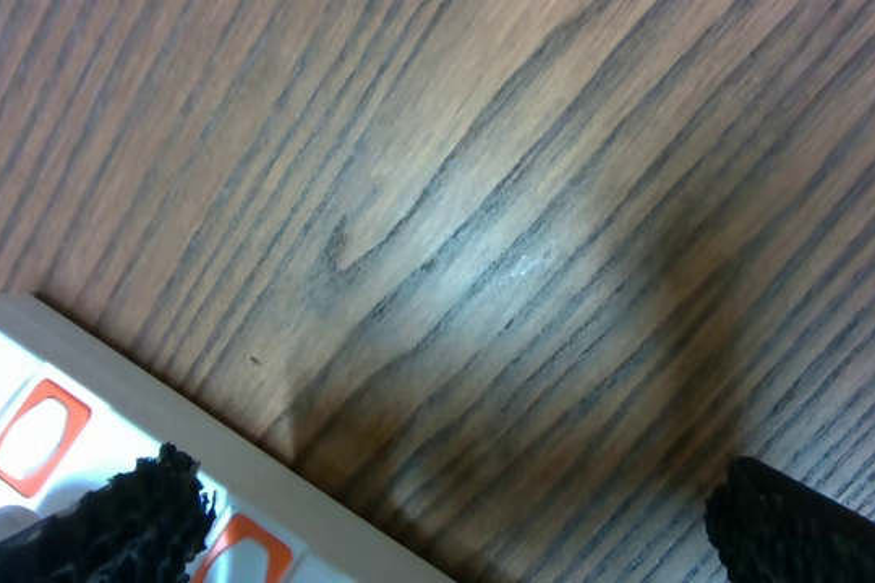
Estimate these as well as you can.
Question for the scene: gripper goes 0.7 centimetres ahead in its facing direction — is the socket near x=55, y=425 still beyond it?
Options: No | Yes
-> Yes
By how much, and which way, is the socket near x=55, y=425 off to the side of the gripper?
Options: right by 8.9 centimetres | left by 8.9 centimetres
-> left by 8.9 centimetres
